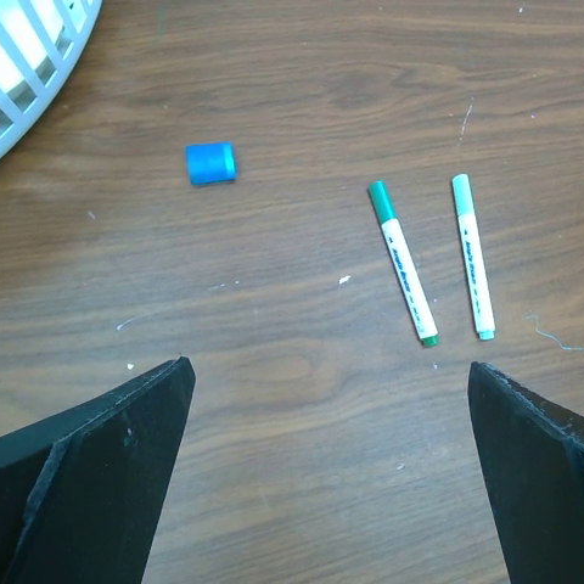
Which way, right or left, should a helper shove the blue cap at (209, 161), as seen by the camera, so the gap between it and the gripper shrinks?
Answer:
right
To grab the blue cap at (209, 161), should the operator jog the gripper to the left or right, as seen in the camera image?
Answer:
left
